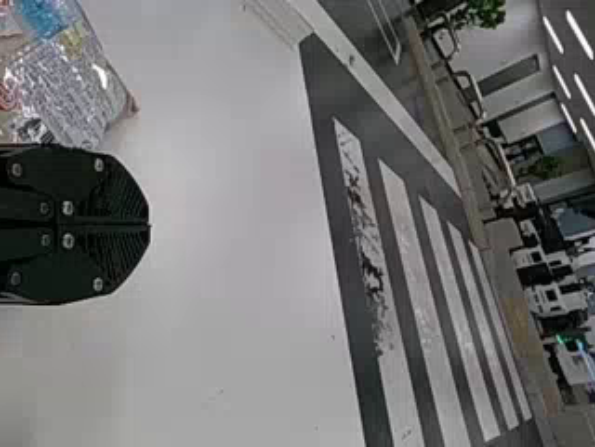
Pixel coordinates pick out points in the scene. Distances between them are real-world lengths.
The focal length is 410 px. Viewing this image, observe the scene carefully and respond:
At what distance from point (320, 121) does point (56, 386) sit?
8.600ft

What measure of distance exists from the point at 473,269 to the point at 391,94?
242.0 centimetres

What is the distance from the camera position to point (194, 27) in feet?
1.450

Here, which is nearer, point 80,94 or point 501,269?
point 80,94

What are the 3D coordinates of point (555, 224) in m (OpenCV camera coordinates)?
(5.460, 0.020, 8.872)

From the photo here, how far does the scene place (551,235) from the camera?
8.908m

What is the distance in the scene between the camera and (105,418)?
22.7 cm

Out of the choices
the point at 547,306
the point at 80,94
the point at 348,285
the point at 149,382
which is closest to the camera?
the point at 80,94

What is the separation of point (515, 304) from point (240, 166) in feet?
23.449

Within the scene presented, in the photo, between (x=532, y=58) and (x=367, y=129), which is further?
(x=532, y=58)

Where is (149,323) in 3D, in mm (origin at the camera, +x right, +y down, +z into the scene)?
(-102, 69, 273)

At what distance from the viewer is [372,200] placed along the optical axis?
3023 mm

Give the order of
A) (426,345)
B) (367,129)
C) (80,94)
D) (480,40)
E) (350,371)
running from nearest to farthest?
(80,94) → (350,371) → (426,345) → (367,129) → (480,40)

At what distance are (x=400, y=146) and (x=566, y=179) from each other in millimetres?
11062

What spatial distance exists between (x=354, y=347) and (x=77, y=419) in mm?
1958

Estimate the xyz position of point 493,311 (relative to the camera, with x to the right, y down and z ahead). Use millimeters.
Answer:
(2524, 1144, 5360)

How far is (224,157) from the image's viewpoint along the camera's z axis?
16.00 inches

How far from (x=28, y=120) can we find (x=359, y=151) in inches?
120.15

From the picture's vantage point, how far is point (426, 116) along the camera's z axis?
6255 mm

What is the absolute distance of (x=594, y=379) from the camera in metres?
7.458

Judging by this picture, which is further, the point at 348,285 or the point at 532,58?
the point at 532,58

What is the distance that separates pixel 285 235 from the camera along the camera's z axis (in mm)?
448

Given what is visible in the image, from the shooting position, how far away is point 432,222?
429.8cm
